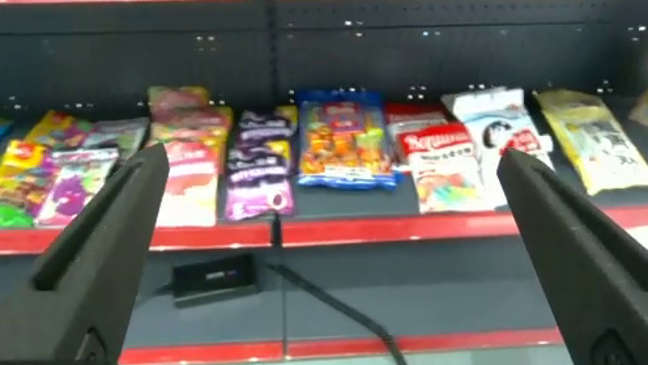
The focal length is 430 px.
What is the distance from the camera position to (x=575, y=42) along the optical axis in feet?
2.749

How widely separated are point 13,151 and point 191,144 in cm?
32.0

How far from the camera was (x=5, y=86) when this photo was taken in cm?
78.6

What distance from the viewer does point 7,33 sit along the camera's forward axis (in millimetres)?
711

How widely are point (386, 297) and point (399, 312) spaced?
4.4 centimetres

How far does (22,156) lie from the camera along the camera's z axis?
28.68 inches

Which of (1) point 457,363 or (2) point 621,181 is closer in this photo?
(2) point 621,181

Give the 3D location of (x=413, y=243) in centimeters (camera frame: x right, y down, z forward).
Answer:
(23.1, 16.2, 113.6)

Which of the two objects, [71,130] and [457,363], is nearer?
[71,130]

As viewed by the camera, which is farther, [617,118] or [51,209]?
[617,118]

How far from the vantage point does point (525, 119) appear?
79.8 cm

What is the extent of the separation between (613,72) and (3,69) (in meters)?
1.194

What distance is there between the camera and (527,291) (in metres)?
1.077

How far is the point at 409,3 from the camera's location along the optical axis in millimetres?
736

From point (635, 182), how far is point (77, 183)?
3.077ft

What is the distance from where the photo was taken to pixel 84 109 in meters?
0.837

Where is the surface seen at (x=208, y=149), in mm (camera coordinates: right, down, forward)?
(-200, -55, 723)

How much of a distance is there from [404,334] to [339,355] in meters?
0.159

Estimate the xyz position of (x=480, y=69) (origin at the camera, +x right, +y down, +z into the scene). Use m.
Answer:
(0.307, -0.222, 0.863)

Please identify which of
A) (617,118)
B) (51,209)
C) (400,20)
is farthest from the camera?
(617,118)

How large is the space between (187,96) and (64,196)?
29.1 cm

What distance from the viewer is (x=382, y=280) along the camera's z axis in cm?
106.5

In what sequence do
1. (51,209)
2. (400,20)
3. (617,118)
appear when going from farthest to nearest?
(617,118) → (400,20) → (51,209)
